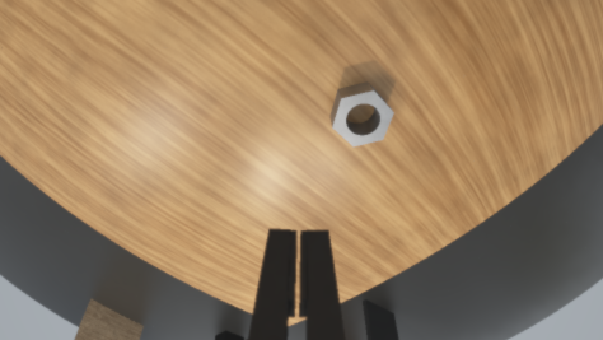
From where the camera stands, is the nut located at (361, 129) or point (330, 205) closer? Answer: nut located at (361, 129)
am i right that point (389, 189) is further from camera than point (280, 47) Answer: yes
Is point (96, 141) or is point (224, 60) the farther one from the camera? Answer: point (96, 141)
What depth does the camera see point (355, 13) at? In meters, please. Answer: 0.167
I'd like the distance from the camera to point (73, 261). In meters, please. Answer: 1.676
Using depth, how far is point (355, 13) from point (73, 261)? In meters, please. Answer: 2.527
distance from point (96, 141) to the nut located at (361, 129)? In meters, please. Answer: 0.238
